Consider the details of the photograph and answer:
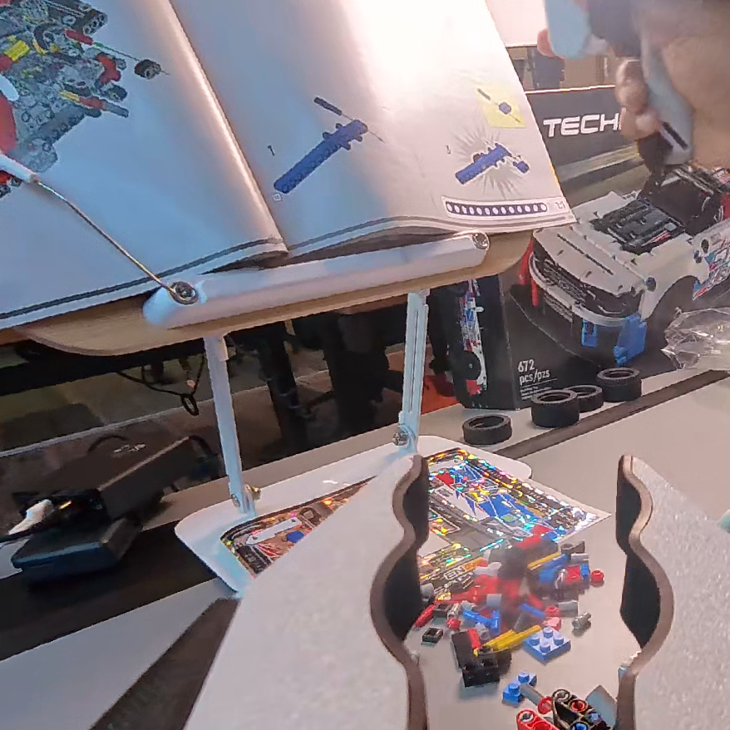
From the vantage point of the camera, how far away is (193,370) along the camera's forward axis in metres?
4.44

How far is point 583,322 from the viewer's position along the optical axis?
640 mm

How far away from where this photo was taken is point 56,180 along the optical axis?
378 millimetres

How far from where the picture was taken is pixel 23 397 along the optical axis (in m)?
4.57

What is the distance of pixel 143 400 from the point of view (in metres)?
4.30

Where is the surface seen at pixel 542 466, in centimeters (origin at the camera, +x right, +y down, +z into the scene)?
(13.6, 7.7, 49.2)

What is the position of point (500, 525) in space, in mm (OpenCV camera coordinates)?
(87, 103, 410)

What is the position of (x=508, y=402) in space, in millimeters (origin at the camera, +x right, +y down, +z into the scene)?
(141, 38, 645)

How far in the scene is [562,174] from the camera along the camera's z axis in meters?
0.61

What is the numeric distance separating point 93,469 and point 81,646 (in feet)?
0.55

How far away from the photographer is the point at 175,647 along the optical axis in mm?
87

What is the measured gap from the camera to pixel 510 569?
342mm

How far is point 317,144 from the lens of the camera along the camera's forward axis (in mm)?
423
